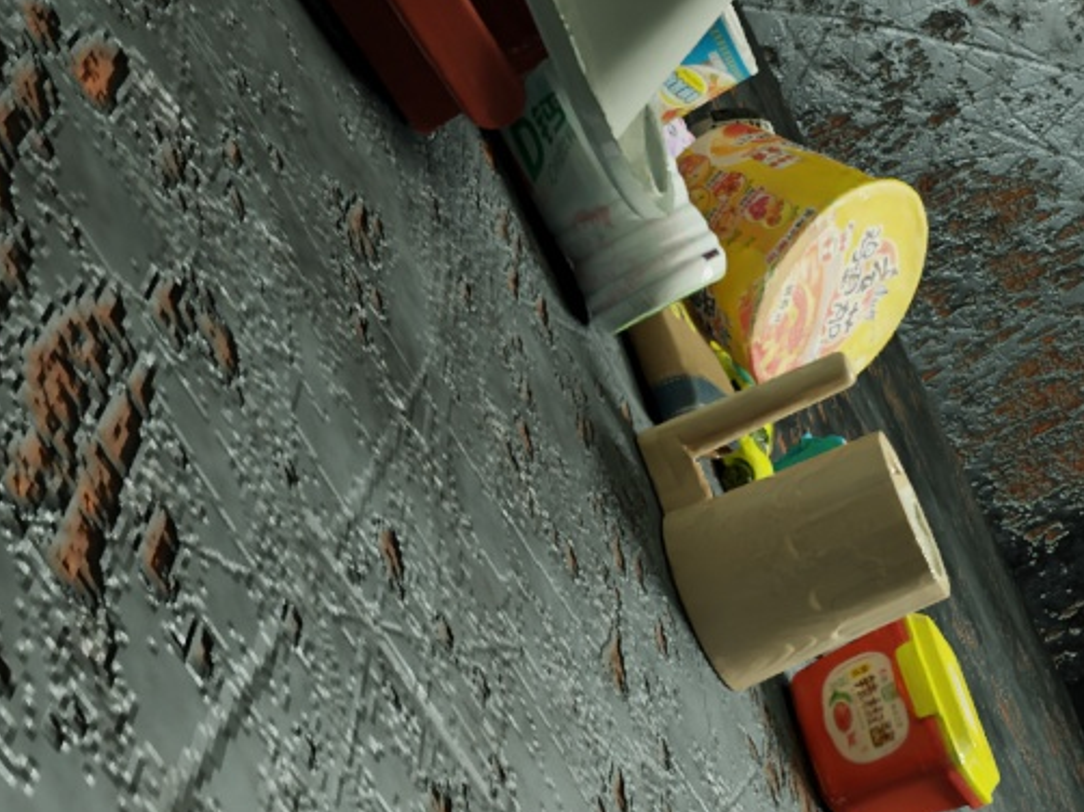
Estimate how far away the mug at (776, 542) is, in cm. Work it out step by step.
Edges: (735, 394), (838, 647)
Actual span: about 12.1 cm
Span in the image = sqrt((838 - 735)^2 + (647 - 394)^2) = 273 px
Focal length: about 1980 px
Distance = focal length * actual span / span in the image = 1980 * 12.1 / 273 = 87.8 cm
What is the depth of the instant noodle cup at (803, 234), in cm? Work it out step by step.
Edges: (755, 118), (755, 381)
Actual span: about 14.4 cm
Span in the image = 381 - 118 = 263 px
Distance = focal length * actual span / span in the image = 1980 * 14.4 / 263 = 108.4 cm
